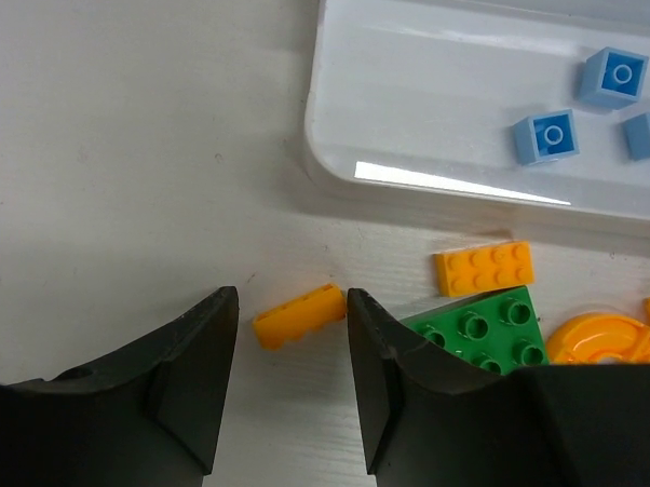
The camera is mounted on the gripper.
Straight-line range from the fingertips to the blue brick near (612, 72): 13.5 cm.
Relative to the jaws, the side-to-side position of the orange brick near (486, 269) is 6.7 cm right.
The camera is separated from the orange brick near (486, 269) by 15.0 cm.
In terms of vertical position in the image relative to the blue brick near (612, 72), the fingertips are further down.
